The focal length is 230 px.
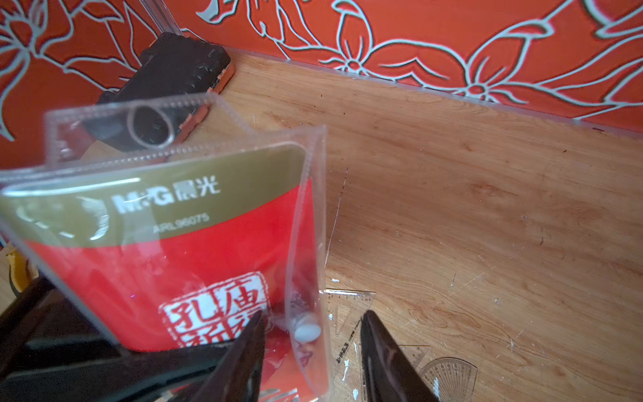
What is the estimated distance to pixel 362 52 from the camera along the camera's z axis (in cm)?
43.8

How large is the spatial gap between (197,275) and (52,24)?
2.149 feet

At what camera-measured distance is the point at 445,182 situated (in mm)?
349

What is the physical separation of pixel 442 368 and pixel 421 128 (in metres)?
0.325

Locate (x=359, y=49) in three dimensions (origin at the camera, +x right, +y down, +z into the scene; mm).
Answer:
(87, -265, 437)

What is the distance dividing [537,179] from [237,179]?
0.439 metres

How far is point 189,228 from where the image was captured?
72 mm

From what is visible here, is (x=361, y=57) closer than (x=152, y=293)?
No

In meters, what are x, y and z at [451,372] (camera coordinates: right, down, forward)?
(0.159, 0.191, 0.262)

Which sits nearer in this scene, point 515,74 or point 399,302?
point 399,302

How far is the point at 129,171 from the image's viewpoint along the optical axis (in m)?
0.060

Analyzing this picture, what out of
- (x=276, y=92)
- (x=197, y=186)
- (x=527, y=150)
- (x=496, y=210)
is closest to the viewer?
(x=197, y=186)

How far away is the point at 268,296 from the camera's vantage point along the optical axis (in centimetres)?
9.5

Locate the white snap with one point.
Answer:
(307, 331)

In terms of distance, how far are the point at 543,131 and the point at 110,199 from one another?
52.4 cm

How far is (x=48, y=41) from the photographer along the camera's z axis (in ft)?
1.392

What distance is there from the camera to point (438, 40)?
370 mm

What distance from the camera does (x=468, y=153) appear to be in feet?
1.188
